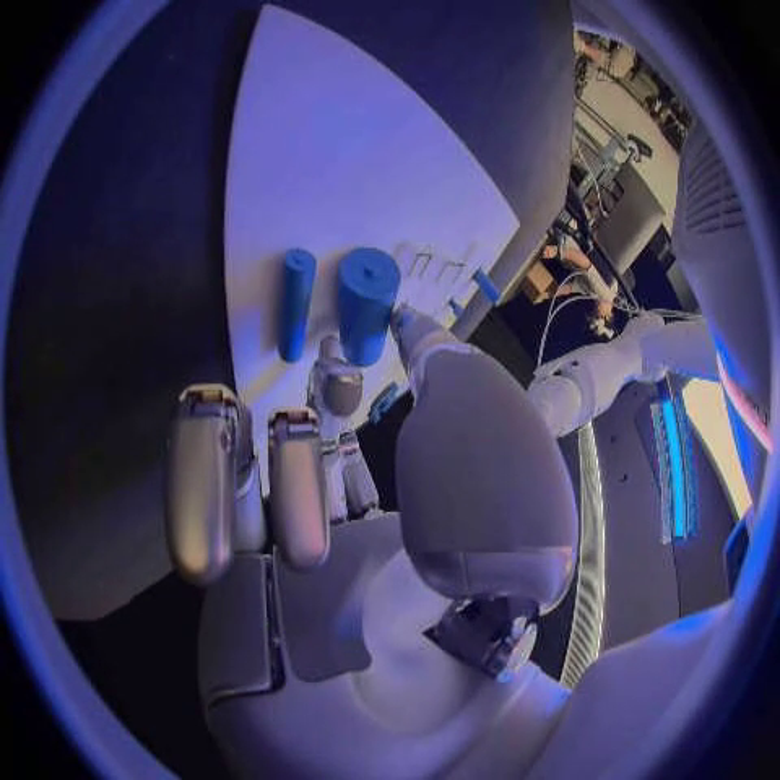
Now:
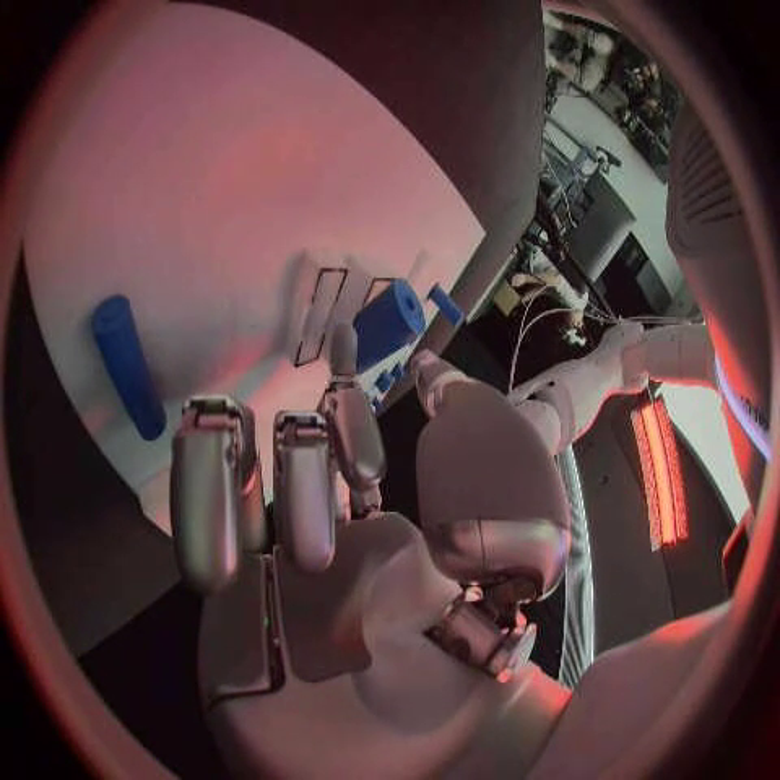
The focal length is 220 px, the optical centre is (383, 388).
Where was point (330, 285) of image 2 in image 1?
[422, 265]
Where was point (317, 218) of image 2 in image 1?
[418, 218]
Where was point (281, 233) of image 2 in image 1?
[398, 226]
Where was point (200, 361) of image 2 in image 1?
[329, 309]
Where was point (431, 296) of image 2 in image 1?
[475, 277]
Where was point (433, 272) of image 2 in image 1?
[478, 257]
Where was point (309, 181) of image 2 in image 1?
[419, 194]
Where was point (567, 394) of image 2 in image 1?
[590, 374]
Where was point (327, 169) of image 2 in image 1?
[429, 188]
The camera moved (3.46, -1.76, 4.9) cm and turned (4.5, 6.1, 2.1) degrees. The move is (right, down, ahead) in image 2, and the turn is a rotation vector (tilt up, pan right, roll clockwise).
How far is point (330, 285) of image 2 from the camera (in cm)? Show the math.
Match in image 1: (422, 265)
Lens distortion: too large to triangulate
Estimated depth ≈ 10.0 cm
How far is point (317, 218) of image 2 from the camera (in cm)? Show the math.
Match in image 1: (418, 218)
Lens distortion: too large to triangulate
Estimated depth ≈ 8.3 cm
